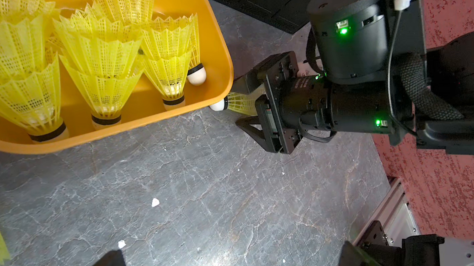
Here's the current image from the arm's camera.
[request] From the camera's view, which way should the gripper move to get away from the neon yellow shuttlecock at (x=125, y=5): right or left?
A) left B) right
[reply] B
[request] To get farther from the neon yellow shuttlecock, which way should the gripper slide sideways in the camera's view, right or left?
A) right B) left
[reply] A
